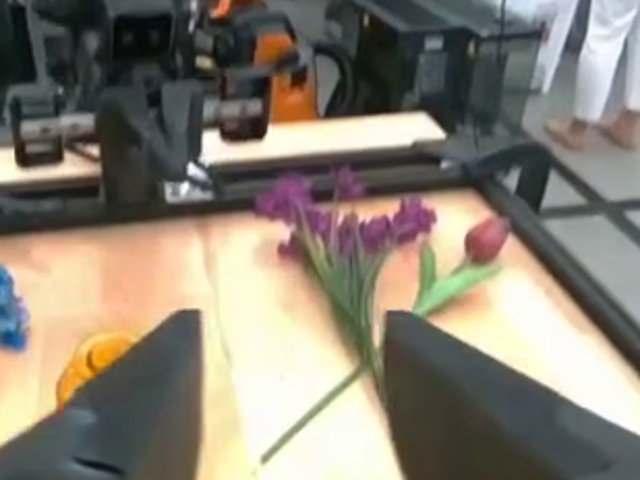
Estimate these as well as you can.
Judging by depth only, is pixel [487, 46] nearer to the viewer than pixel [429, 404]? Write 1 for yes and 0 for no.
0

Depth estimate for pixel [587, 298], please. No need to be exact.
Roughly 23 in

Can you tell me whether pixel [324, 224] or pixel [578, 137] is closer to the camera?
Pixel [324, 224]

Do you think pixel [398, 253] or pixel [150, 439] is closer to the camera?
Pixel [150, 439]

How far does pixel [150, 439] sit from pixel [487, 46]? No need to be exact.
Roughly 91 in

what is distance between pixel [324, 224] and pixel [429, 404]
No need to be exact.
Roughly 21 in

